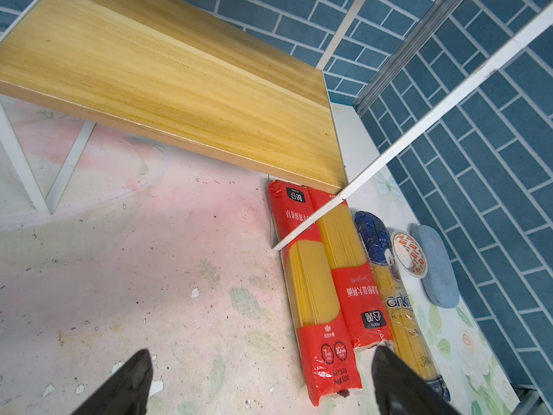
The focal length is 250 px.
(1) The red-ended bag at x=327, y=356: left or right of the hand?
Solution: Right, as far as I can tell.
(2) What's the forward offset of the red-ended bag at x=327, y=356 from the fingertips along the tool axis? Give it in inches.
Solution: The red-ended bag at x=327, y=356: 5.2 in.
